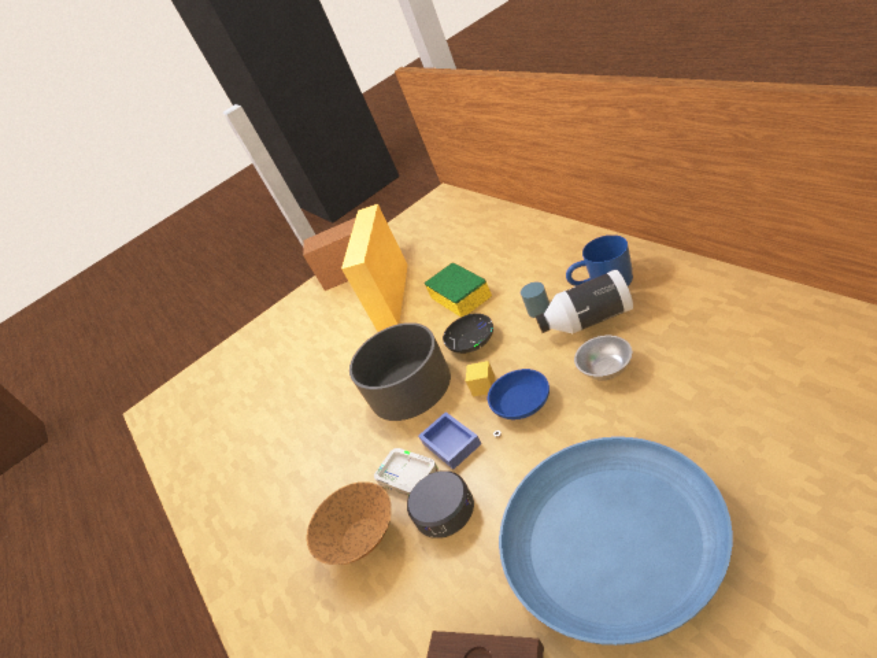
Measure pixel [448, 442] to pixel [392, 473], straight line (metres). 0.093 m.
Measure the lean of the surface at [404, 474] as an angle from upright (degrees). 89°.
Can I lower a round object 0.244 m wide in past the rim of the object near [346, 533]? No.
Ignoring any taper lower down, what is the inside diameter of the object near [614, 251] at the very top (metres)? 0.071 m.
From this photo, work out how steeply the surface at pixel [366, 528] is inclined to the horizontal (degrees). 0°.
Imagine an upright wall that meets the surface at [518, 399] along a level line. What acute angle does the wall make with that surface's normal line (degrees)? 0°.
